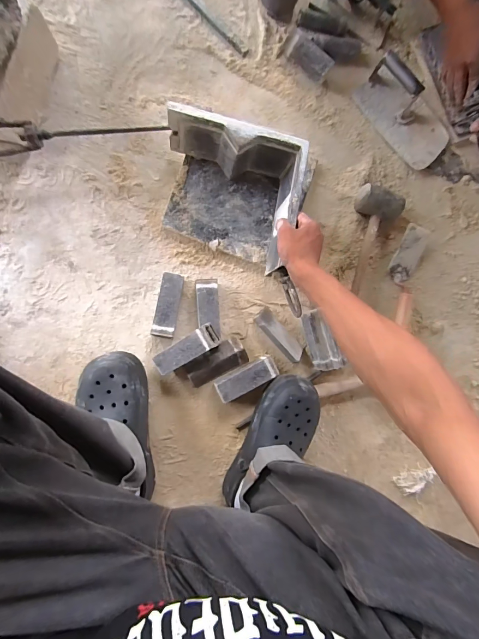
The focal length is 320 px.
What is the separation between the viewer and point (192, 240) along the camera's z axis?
61.5cm

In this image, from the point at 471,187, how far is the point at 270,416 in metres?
0.696

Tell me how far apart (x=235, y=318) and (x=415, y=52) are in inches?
28.15

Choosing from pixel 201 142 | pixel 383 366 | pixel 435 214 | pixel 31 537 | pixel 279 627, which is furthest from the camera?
pixel 435 214

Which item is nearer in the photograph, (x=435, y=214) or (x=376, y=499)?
(x=376, y=499)

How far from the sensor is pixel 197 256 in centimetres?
61.8

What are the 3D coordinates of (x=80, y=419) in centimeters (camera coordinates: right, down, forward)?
(-18.5, 11.6, 36.8)

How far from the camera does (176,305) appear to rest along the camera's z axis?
22.42 inches

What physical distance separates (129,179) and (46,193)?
14.9 centimetres

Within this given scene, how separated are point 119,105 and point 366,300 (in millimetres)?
623

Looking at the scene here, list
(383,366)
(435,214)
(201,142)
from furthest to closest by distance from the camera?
(435,214) → (201,142) → (383,366)

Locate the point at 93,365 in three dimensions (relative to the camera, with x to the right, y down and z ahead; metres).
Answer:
(-0.238, 0.074, 0.515)

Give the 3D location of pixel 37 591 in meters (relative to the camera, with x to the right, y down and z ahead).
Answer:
(-0.164, 0.220, 0.256)

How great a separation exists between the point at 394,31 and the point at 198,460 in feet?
3.331

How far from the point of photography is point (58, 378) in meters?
0.560

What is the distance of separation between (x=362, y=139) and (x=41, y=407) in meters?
0.765

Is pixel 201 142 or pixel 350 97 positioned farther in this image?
pixel 350 97

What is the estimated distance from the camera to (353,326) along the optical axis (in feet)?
1.288

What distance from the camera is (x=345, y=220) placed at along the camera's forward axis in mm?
669

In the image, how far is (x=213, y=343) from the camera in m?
0.525

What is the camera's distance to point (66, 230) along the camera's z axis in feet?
1.883

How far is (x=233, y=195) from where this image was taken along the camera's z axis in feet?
2.041

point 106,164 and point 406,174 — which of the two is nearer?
point 106,164
